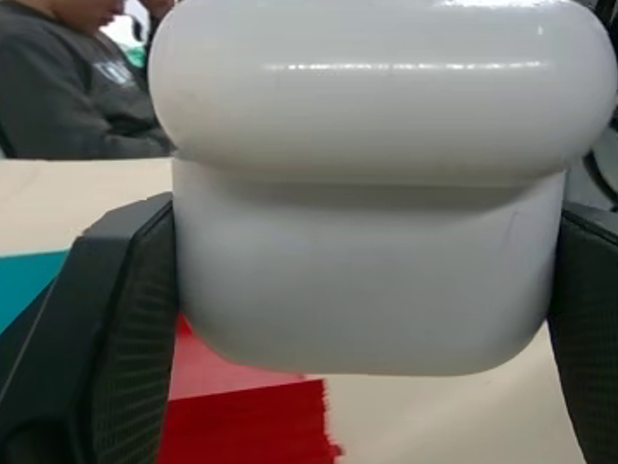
**Question:** Point to a person. Don't guess: give "unknown" if it isn't shown.
**Answer:** (80,52)

**Question:** Tell me the distance between the camera and the surface at (339,225).
**Answer:** ~0.084 m

**Question:** What is the direct line distance between the surface at (591,64) and the surface at (366,35)?
**Answer:** ~0.026 m

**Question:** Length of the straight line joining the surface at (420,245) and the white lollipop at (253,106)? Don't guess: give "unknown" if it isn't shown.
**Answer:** unknown

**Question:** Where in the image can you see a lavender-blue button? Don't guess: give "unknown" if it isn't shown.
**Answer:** unknown

